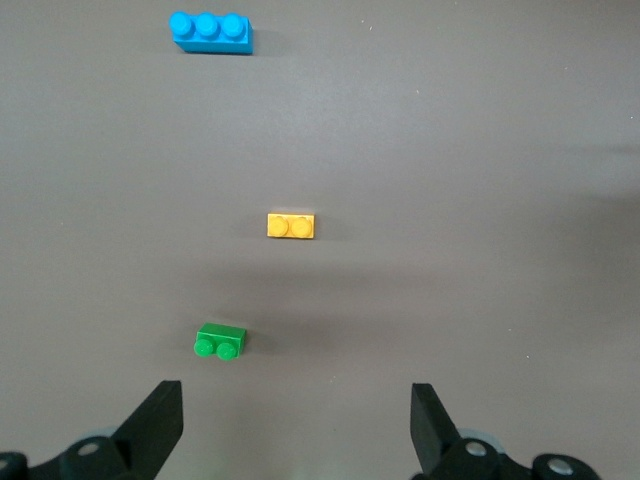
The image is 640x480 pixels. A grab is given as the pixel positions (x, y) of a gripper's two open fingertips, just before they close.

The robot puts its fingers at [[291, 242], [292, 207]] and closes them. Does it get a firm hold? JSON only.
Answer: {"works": true}

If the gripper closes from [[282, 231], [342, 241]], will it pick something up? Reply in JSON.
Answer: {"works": false, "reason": "finger_hits_object"}

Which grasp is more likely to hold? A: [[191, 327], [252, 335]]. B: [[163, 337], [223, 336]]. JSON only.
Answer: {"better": "A", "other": "finger_hits_object"}

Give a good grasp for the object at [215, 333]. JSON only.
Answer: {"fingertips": [[192, 334], [249, 345]]}

